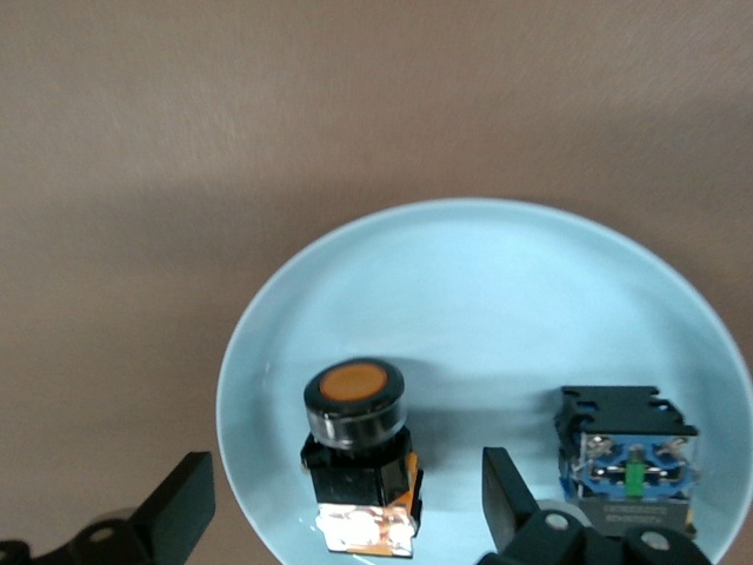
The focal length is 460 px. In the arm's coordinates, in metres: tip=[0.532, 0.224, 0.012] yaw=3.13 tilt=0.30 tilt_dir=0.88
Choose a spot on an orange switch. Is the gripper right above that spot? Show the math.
Orange switch: at (358, 464)
Going straight down, the gripper lands at: (351, 460)
Error right in the image ~ 0.004 m
Error up in the image ~ 0.005 m
Image right, in the arm's axes = (cos(yaw), sin(yaw)) = (cos(3.13), sin(3.13)) = (-1.000, 0.012)
Image up, in the arm's axes = (-sin(yaw), cos(yaw)) = (-0.012, -1.000)
Move = error right * image right + error up * image up = 0.004 * (-1.000, 0.012) + 0.005 * (-0.012, -1.000) = (-0.004, -0.005) m
New position = tip + move = (0.532, 0.224) + (-0.004, -0.005) = (0.528, 0.219) m
Length of the move = sqrt((-0.004)**2 + (-0.005)**2) = 0.006 m
Lined up (within 0.02 m)? 0.006 < 0.02, so yes
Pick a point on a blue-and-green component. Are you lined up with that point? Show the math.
Blue-and-green component: at (627, 462)
Going straight down, the gripper lands at: (351, 460)
Error right in the image ~ 0.089 m
Error up in the image ~ 0.014 m
Image right, in the arm's axes = (cos(yaw), sin(yaw)) = (cos(3.13), sin(3.13)) = (-1.000, 0.012)
Image up, in the arm's axes = (-sin(yaw), cos(yaw)) = (-0.012, -1.000)
Move = error right * image right + error up * image up = 0.089 * (-1.000, 0.012) + 0.014 * (-0.012, -1.000) = (-0.089, -0.013) m
New position = tip + move = (0.532, 0.224) + (-0.089, -0.013) = (0.443, 0.211) m
Length of the move = sqrt((-0.089)**2 + (-0.013)**2) = 0.090 m
Lined up (within 0.02 m)? 0.090 >= 0.02, so no
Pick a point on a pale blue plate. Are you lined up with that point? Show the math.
Pale blue plate: at (471, 272)
Going straight down, the gripper lands at: (351, 460)
Error right in the image ~ 0.039 m
Error up in the image ~ 0.065 m
Image right, in the arm's axes = (cos(yaw), sin(yaw)) = (cos(3.13), sin(3.13)) = (-1.000, 0.012)
Image up, in the arm's axes = (-sin(yaw), cos(yaw)) = (-0.012, -1.000)
Move = error right * image right + error up * image up = 0.039 * (-1.000, 0.012) + 0.065 * (-0.012, -1.000) = (-0.040, -0.065) m
New position = tip + move = (0.532, 0.224) + (-0.040, -0.065) = (0.492, 0.159) m
Length of the move = sqrt((-0.040)**2 + (-0.065)**2) = 0.076 m
Lined up (within 0.02 m)? 0.076 >= 0.02, so no
